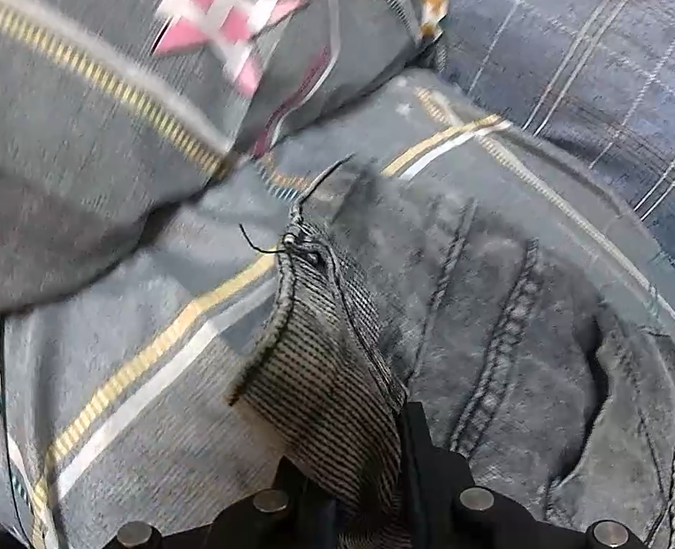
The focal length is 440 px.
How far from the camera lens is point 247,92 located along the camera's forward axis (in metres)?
0.205

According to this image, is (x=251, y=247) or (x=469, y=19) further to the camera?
(x=469, y=19)

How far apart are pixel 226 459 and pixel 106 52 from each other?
0.537 feet

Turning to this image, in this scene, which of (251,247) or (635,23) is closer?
(251,247)

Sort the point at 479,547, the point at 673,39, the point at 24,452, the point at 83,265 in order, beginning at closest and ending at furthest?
1. the point at 479,547
2. the point at 24,452
3. the point at 83,265
4. the point at 673,39

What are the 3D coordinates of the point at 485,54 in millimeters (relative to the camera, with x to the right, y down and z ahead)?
(149, -231, 401)

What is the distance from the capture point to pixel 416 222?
7.39 inches

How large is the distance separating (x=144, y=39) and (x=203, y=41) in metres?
0.032

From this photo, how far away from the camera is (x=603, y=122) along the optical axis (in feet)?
1.232

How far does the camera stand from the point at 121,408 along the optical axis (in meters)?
0.145

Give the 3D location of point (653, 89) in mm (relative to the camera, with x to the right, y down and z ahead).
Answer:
(317, -196, 337)

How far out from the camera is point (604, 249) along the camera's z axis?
1.107ft

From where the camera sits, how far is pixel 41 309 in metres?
0.151

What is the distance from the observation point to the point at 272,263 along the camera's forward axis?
0.199m

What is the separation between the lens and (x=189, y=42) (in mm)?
172

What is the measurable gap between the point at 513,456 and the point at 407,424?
6.8cm

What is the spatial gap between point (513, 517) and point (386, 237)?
0.130m

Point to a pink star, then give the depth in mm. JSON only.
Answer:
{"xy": [215, 12], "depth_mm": 185}
